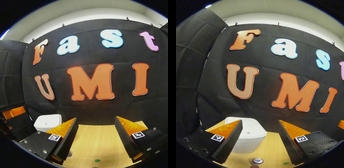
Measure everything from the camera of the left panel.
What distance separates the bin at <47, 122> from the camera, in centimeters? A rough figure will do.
Maybe 39 centimeters.
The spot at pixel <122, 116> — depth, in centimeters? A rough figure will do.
Roughly 56 centimeters.
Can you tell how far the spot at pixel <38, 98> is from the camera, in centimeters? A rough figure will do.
64 centimeters, roughly.
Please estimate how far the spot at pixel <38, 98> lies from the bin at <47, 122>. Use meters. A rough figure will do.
I get 0.35 meters.
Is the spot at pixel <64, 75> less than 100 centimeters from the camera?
Yes
